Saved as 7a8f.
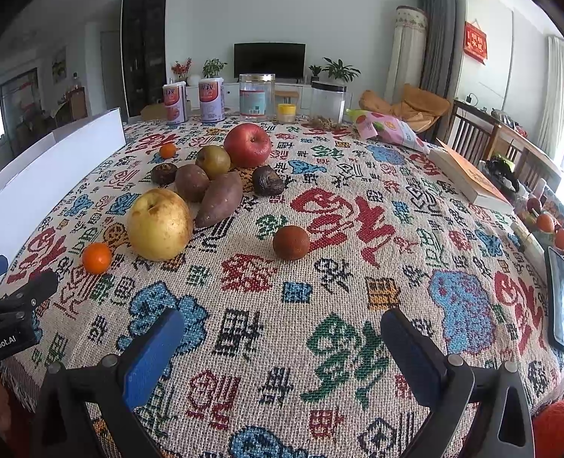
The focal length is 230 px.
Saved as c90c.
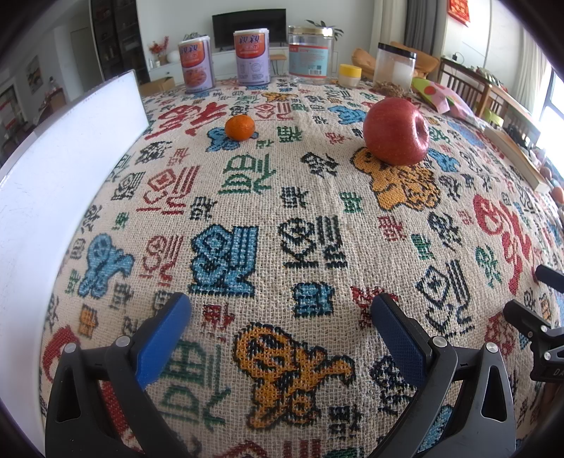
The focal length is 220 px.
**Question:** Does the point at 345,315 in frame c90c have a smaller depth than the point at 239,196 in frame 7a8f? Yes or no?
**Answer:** yes

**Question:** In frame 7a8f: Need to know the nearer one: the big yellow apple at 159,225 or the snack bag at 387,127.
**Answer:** the big yellow apple

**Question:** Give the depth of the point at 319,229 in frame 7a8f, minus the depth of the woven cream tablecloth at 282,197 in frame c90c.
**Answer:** 8.0 cm

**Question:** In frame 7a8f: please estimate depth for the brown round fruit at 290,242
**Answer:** 19.1 cm

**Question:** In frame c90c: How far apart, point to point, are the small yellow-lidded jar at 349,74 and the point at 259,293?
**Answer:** 43.1 cm

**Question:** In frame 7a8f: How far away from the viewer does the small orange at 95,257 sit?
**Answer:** 16.5 cm

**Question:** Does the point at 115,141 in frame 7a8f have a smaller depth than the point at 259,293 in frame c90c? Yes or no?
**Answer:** no

